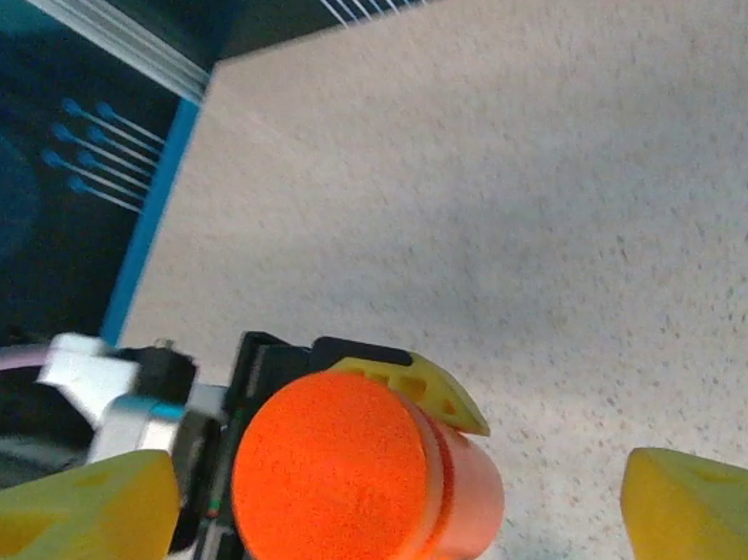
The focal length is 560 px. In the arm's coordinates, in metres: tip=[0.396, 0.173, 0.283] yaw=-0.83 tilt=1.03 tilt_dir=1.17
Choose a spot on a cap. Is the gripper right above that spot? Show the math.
Cap: pixel (333, 486)
Where the gripper would land: (691, 511)
Offset right in the picture ≈ -0.036 m
Offset up in the picture ≈ 0.002 m
Picture right, in the arm's axes = (cos(yaw), sin(yaw)) = (cos(-0.83), sin(-0.83)) = (0.675, -0.738)
Picture up, in the arm's axes = (-sin(yaw), cos(yaw)) = (0.738, 0.675)
Move = offset right × picture right + offset up × picture up = -0.036 × (0.675, -0.738) + 0.002 × (0.738, 0.675) = (-0.023, 0.028) m
Target = tip + move = (0.396, 0.173) + (-0.023, 0.028) = (0.373, 0.201) m
Distance to move = √((-0.023)² + 0.028²) = 0.036 m
Lined up (within 0.02 m)? 0.036 ≥ 0.02, so no
